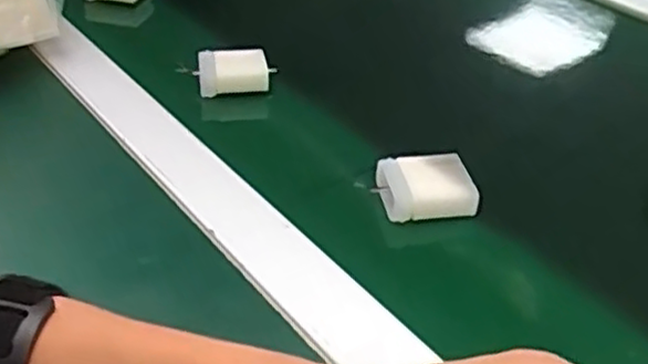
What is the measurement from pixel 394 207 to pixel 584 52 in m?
1.91

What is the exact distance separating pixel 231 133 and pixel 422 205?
0.19m

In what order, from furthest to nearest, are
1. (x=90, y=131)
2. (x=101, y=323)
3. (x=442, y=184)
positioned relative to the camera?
1. (x=90, y=131)
2. (x=442, y=184)
3. (x=101, y=323)

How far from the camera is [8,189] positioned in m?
0.52

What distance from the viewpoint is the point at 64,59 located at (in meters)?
0.56

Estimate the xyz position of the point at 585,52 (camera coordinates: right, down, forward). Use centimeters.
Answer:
(71.0, -35.3, 216.6)

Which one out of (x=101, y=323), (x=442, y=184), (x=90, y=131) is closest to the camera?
(x=101, y=323)

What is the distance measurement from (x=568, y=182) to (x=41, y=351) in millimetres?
2216

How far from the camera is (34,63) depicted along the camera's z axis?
1.774ft

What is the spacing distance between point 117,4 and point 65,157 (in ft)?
0.69

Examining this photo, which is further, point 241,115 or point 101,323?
point 241,115

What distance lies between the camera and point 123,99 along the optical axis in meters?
0.54

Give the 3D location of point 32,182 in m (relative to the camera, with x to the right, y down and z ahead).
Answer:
(-0.198, 0.000, 0.519)

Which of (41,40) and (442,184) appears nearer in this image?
(442,184)

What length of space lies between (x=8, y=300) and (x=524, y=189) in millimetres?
1998

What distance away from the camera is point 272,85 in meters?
0.55

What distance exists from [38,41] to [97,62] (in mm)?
44

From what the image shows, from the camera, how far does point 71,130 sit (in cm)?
51.6

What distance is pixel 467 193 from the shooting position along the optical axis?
42.8 cm

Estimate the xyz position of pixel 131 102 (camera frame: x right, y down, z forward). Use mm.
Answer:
(-136, -56, 541)

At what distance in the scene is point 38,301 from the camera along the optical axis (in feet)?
0.94

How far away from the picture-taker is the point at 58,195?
0.51 m
